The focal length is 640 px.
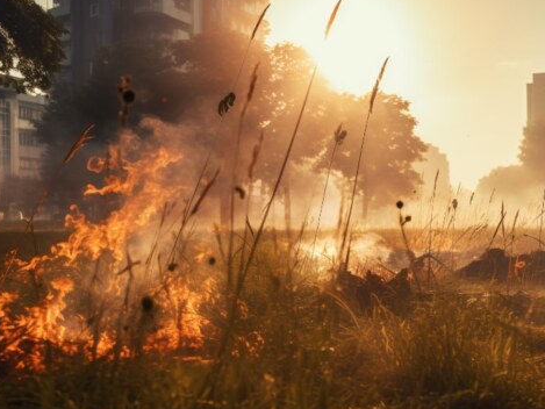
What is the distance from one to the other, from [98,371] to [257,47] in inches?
1175

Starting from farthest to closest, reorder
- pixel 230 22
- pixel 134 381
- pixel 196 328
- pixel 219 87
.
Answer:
pixel 230 22 > pixel 219 87 > pixel 196 328 > pixel 134 381

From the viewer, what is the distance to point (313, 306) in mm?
4404

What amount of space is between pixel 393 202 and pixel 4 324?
40139 mm

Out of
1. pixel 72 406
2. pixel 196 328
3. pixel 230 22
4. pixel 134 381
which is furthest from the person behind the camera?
pixel 230 22

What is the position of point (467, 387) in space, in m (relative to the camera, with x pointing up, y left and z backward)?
(-0.75, -0.80, -2.56)

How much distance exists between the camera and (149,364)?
2370mm

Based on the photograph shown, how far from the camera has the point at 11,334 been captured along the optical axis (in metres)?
2.93

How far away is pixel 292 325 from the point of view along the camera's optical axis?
8.92ft

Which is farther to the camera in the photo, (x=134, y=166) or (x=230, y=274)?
(x=134, y=166)

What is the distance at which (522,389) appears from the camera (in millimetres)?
2431

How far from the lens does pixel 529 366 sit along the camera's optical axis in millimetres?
2649

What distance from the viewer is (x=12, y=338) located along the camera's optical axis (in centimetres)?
285

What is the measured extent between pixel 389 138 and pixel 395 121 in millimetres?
1144

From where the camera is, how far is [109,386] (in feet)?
6.73

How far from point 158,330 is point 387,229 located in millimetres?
19038

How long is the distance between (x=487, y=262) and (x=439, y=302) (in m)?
3.92

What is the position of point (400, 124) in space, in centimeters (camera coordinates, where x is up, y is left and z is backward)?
(489, -786, -3903)

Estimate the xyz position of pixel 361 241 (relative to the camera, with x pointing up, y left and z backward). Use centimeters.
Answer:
(-65, -159, -1129)

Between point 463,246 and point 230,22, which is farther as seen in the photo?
point 230,22

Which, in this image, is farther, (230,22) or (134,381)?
(230,22)

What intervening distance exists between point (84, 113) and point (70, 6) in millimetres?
37935

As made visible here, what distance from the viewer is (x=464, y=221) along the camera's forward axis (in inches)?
425
